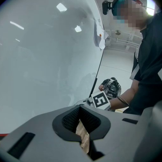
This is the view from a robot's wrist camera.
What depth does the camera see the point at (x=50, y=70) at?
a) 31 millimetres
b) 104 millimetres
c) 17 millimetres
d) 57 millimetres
b

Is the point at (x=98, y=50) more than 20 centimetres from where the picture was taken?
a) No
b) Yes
b

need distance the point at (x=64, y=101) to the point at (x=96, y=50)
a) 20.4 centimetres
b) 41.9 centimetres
b

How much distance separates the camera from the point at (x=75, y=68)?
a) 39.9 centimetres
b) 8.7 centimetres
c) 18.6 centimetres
c

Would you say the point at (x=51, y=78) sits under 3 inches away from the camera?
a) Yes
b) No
b

